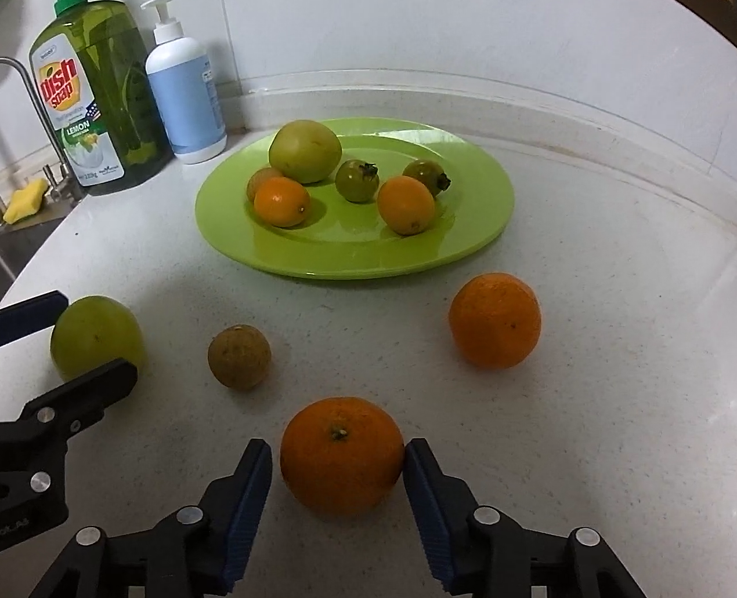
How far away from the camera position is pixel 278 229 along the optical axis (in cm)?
21.4

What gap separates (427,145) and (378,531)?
0.281 meters

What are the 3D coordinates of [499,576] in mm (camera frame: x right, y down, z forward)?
(28, 52, 51)

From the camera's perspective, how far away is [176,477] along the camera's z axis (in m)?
0.120

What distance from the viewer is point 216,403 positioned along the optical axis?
14.5 centimetres

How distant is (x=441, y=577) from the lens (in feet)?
0.205

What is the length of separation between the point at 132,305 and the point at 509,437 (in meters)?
0.221

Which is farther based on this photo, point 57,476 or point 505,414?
point 505,414

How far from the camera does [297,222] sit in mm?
211

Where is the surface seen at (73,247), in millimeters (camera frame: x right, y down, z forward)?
(-264, -59, 243)

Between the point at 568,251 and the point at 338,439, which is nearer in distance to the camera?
the point at 338,439

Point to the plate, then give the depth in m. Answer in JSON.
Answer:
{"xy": [483, 230], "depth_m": 0.195}

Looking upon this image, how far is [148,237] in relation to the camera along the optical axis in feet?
0.773

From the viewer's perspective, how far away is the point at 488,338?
0.138 meters

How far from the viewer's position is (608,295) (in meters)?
0.190

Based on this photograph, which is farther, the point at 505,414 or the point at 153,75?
the point at 153,75

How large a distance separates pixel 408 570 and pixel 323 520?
0.037m

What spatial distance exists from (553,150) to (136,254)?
0.407 meters
